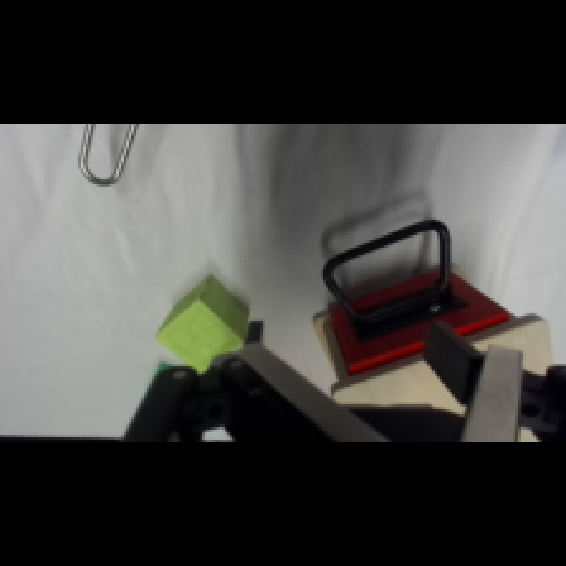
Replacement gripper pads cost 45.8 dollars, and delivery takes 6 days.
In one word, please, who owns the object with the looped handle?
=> Sorry, I can't tell who owns it from the photo.
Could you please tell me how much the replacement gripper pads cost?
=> 45.8 dollars
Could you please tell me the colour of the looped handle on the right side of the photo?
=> It is black.
Does the lime block seen at (200,324) lie farther from the camera than the spot seen at (418,342)? Answer yes or no.
=> yes
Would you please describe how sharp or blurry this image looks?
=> The image looks rather soft and slightly blurry, with little fine detail.
By what amount is the point at (137,382) deeper than the point at (183,299)? Answer in a sentence.
=> The range offset of the point at (137,382) beyond the point at (183,299) is 4.9 cm.
So how far away from us is the point at (547,266) in this picture? Answer in a sentence.
=> The point at (547,266) sits 30.8 cm from the camera.
